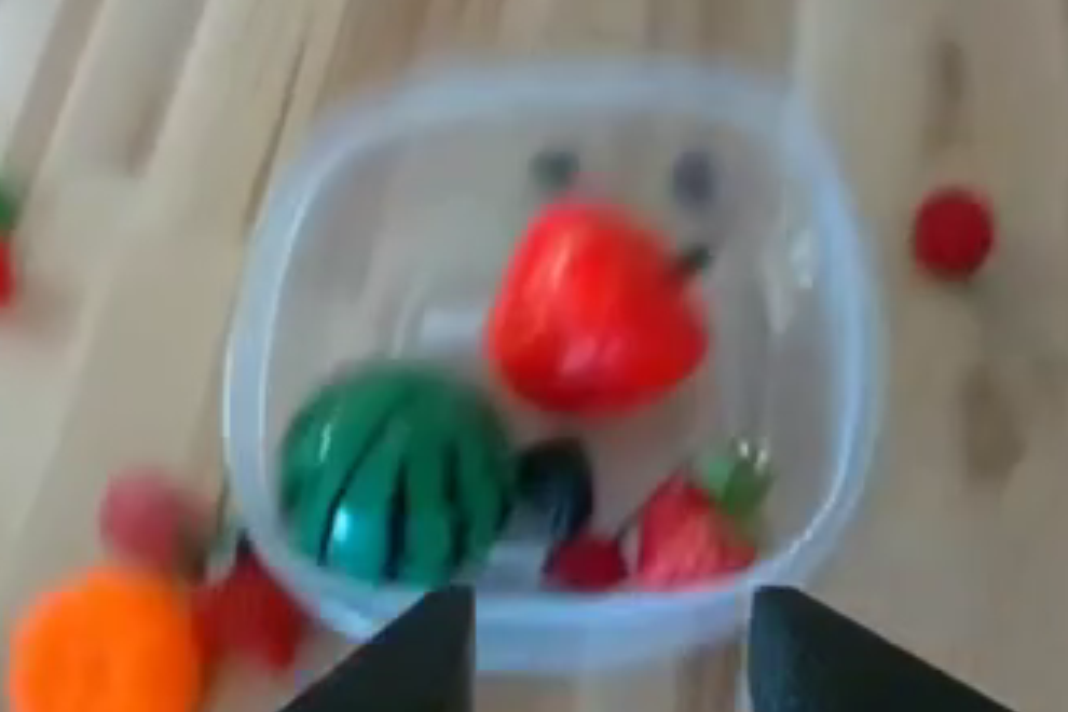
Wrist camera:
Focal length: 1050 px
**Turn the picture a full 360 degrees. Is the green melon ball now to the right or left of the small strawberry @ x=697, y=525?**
left

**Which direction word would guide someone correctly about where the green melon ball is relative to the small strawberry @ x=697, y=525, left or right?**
left

